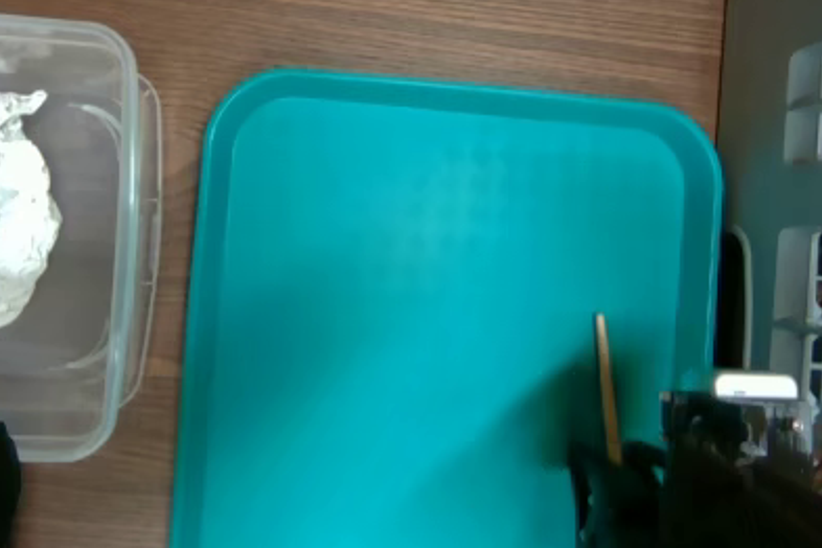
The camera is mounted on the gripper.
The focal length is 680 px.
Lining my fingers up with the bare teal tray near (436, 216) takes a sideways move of 0.054 meters right.
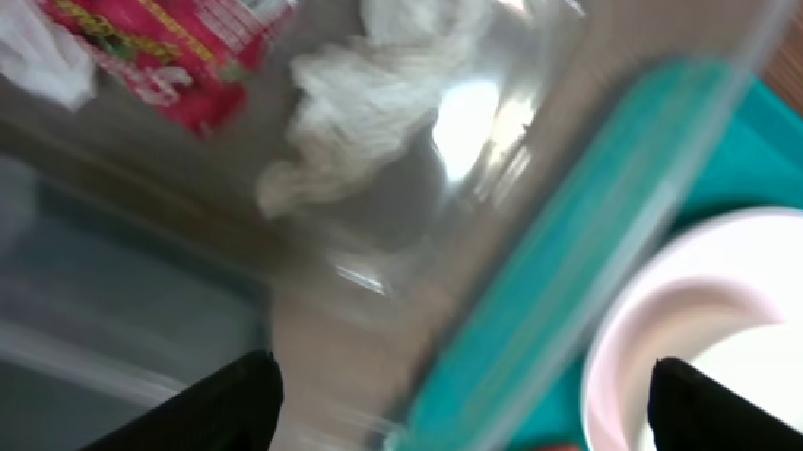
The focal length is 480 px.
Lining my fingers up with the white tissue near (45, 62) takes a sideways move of 0.141 meters left.
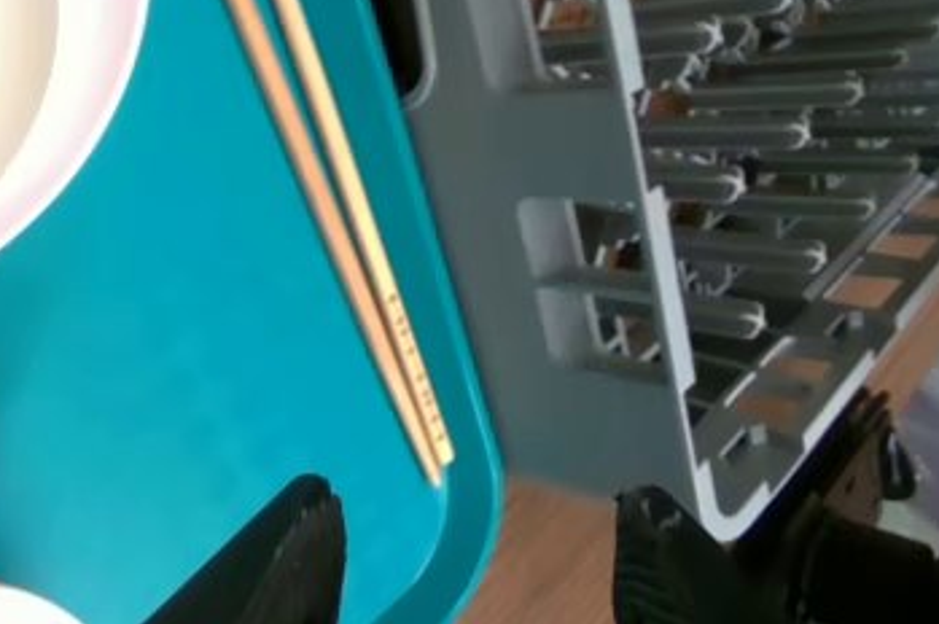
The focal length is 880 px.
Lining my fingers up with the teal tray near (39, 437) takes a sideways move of 0.116 meters left.
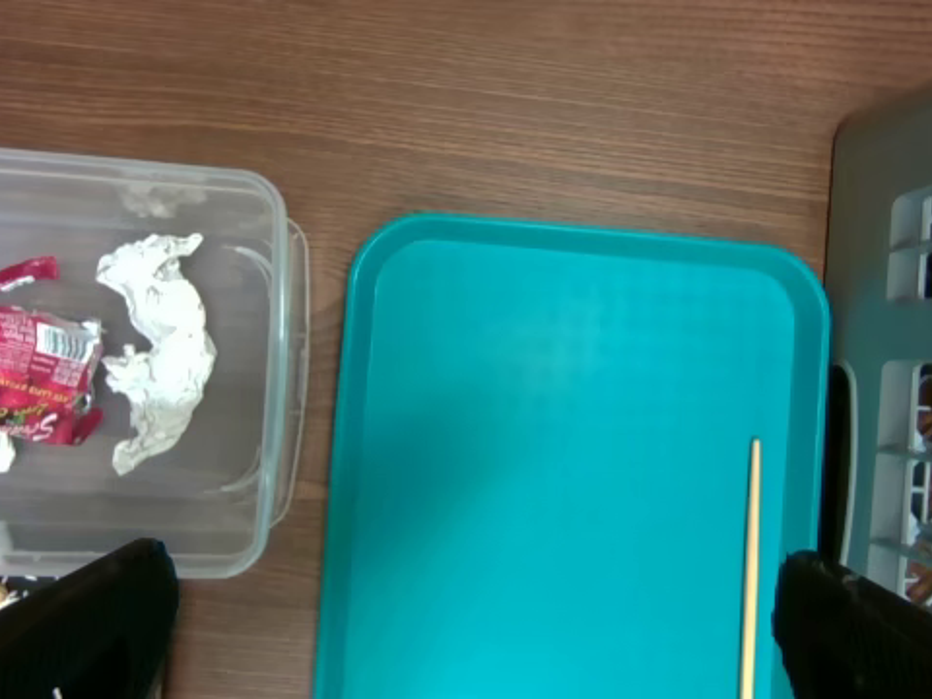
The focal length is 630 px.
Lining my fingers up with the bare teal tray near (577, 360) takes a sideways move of 0.063 meters right.
